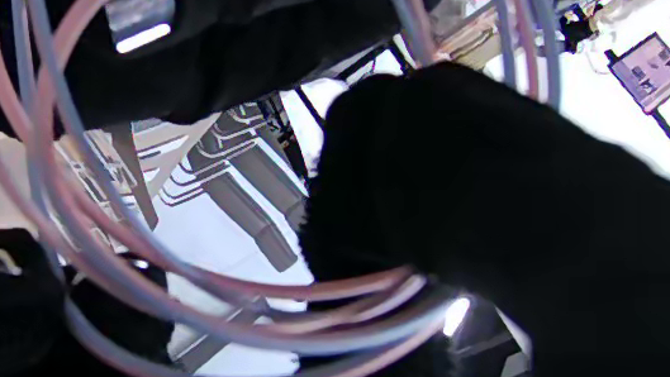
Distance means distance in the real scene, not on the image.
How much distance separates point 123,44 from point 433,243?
0.265 ft

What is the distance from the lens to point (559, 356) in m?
0.07

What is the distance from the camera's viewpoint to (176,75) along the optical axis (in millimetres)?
155

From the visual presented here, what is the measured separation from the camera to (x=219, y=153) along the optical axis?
119.9 cm

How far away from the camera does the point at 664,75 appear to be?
124.09 inches

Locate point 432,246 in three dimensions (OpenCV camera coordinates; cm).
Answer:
(1.0, 0.7, 8.6)

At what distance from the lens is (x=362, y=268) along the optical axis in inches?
4.05

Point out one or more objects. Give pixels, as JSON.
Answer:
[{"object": "cable coil", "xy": [47, 165]}]

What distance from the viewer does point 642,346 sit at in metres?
0.07

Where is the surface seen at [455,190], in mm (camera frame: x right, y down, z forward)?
(13, 0, 84)

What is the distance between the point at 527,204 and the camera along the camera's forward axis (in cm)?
7.8

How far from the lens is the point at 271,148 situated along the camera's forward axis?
128.2cm
